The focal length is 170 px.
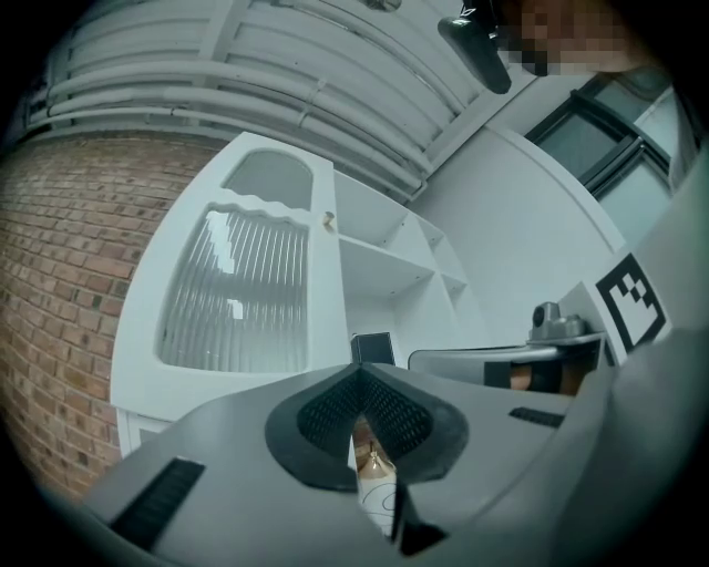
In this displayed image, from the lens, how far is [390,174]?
1109 millimetres

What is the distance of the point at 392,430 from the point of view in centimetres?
7.1

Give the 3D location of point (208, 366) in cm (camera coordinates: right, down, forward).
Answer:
(-16.3, 9.3, 13.7)

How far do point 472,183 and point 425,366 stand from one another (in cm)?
142.1

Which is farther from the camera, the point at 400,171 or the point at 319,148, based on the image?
the point at 400,171

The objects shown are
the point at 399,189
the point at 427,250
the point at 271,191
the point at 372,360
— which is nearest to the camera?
the point at 271,191

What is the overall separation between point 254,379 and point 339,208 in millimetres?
622

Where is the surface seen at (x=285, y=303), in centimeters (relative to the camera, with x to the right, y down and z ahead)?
(-10.0, 3.1, 22.1)

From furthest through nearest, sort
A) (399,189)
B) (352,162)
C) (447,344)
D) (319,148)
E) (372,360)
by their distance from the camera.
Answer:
(399,189) > (352,162) > (319,148) > (447,344) > (372,360)

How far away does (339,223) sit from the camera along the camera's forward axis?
2.261 ft

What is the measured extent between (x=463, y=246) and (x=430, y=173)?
604 millimetres

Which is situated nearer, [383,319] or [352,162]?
[383,319]

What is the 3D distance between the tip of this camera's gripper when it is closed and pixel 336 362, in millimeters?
118

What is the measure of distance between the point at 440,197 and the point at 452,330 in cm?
120.2

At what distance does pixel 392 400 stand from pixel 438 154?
65.52 inches

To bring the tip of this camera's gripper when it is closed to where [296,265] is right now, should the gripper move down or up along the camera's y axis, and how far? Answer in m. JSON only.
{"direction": "up", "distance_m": 0.080}

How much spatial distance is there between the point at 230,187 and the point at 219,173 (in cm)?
4.3

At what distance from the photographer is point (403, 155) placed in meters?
0.96

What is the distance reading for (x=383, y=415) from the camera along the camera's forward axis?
7.8cm

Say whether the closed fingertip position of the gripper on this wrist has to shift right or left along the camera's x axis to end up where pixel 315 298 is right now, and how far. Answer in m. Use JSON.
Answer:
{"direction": "left", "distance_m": 0.068}

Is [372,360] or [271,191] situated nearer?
[271,191]

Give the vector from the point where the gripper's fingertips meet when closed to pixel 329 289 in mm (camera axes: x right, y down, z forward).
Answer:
(-50, -42, 146)

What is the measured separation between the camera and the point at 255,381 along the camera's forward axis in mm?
149

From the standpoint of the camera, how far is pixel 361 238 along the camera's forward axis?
789 millimetres

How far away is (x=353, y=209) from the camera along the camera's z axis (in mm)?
642

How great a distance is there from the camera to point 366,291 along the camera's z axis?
1.973ft

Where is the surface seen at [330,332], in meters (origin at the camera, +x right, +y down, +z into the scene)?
(-0.036, 0.071, 0.225)
